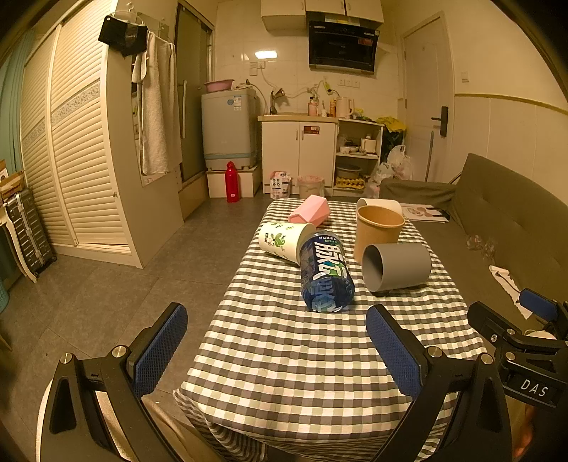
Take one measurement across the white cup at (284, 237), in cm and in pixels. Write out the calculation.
True size ≈ 5.6 cm
Edges: (277, 255), (290, 223)
Size in pixels = √((290 - 277)² + (255 - 223)²) = 35 px
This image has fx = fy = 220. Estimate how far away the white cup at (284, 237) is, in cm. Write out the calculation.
Depth = focal length × true size / size in pixels = 220 × 5.6 / 35 = 35.2 cm
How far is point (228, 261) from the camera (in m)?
1.21
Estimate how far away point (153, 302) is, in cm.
92.0
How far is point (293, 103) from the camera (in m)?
2.02
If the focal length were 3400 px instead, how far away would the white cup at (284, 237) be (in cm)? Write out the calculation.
Depth = focal length × true size / size in pixels = 3400 × 5.6 / 35 = 544.0 cm
